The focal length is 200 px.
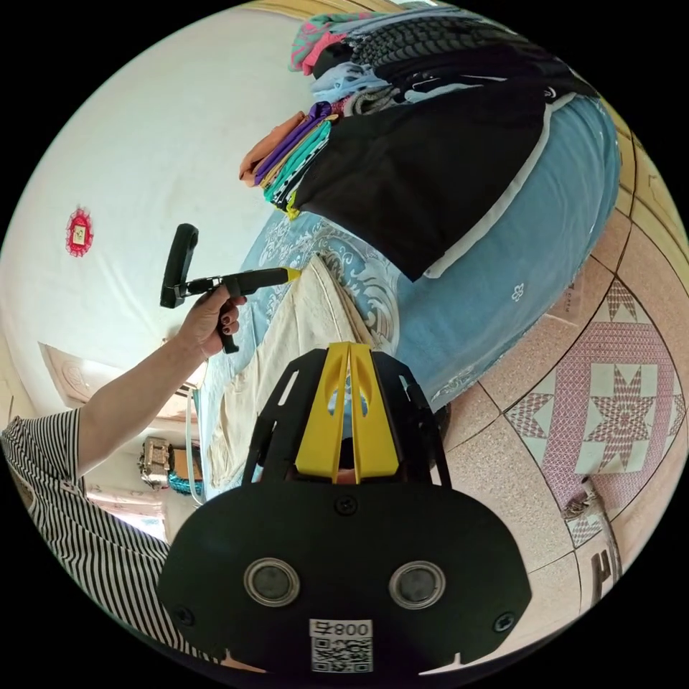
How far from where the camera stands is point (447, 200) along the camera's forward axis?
13.3cm

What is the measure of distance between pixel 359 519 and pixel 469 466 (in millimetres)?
846

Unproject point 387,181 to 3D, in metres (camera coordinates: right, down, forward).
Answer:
(0.045, -0.177, 0.164)

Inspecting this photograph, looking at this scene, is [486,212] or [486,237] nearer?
[486,212]

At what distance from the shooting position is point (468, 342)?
221mm

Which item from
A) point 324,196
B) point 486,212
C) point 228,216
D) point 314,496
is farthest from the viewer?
point 228,216

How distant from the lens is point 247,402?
1.497 feet

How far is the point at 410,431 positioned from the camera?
0.070 meters

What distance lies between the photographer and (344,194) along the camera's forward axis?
0.215 meters

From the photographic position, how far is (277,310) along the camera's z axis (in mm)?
437

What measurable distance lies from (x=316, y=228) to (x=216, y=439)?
0.766 metres

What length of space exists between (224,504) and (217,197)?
1123 mm

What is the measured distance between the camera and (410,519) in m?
0.040

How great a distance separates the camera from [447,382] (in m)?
0.290

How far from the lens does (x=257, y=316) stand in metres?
0.558

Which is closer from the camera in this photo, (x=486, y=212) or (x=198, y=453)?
(x=486, y=212)

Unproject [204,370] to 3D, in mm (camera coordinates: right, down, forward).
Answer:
(-903, 127, 1126)

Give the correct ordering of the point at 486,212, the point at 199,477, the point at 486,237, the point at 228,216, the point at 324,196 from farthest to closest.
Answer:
the point at 199,477
the point at 228,216
the point at 324,196
the point at 486,237
the point at 486,212

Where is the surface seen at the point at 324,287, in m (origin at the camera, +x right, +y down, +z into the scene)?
(-0.030, -0.102, 0.312)

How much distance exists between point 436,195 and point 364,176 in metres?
0.119

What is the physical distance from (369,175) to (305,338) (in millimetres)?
258

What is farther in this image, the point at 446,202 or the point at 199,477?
the point at 199,477

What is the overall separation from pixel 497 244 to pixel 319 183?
29.3 cm
